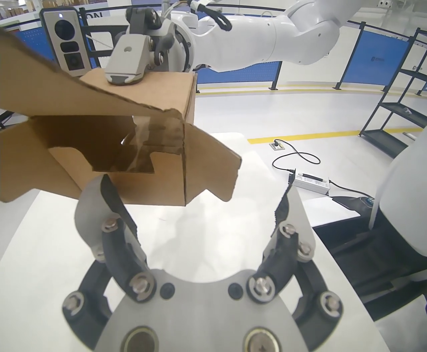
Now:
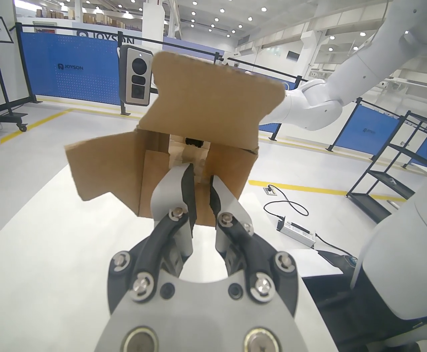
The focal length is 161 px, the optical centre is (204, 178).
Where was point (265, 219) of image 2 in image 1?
[269, 176]
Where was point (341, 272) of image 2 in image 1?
[358, 214]
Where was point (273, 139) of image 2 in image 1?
[274, 88]
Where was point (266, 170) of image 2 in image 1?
[271, 125]
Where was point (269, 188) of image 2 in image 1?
[275, 143]
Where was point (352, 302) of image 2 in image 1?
[371, 242]
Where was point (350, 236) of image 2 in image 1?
[366, 177]
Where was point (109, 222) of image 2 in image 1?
hidden
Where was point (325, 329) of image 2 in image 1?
[343, 277]
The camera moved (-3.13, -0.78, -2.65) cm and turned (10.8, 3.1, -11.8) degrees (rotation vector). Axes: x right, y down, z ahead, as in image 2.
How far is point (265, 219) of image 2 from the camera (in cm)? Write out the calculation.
Match in image 1: (269, 176)
Lens distortion: small
Corrected for the turn = (269, 176) rotated by (-10.8, -3.1, 11.8) degrees = (256, 219)
Parallax in x = 256 - 265 = -9 px, too small to triangulate
Depth ≈ 46.2 cm
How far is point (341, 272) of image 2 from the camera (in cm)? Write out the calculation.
Match in image 1: (358, 214)
Lens distortion: too large to triangulate
Depth ≈ 62.6 cm
